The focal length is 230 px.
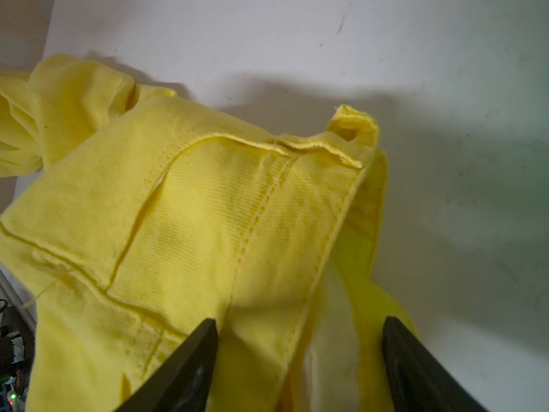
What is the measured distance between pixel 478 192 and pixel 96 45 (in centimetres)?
51.5

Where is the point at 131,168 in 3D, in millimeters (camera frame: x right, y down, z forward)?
(-72, -18, 125)

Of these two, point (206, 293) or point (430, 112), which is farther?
point (430, 112)

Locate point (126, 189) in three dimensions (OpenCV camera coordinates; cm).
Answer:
(-7.3, -0.8, 12.4)

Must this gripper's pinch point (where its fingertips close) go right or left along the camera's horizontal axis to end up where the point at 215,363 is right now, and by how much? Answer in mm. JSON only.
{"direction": "left", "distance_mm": 29}

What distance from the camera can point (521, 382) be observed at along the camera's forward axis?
4.04 inches

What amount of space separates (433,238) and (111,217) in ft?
0.574

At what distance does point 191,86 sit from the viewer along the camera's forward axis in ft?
0.821

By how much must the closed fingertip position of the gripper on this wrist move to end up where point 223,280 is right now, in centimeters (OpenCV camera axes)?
(-2.8, -2.2, -0.4)

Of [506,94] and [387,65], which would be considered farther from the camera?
[387,65]

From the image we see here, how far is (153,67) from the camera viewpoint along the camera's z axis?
292 millimetres

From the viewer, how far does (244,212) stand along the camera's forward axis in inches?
3.57

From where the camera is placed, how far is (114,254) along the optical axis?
121 mm

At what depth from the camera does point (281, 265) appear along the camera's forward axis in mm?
82

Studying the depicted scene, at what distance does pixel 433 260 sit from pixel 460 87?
0.096 metres

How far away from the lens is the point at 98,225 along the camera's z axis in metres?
0.127

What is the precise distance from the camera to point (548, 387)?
0.320ft

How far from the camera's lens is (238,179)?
0.095 meters

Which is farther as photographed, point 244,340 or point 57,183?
point 57,183

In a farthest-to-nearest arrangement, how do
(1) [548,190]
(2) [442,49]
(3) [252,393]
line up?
(2) [442,49] → (1) [548,190] → (3) [252,393]

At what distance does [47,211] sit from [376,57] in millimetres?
215

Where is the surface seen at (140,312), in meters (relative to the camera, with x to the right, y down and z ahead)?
(-0.060, 0.045, 0.113)

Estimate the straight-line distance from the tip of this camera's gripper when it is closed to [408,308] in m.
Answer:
0.080

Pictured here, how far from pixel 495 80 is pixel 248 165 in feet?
0.470

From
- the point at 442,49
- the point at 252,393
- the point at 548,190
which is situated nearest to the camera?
the point at 252,393

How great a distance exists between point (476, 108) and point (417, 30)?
6.2cm

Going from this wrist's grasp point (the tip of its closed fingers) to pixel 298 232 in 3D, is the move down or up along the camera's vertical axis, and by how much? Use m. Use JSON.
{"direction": "up", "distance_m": 0.040}
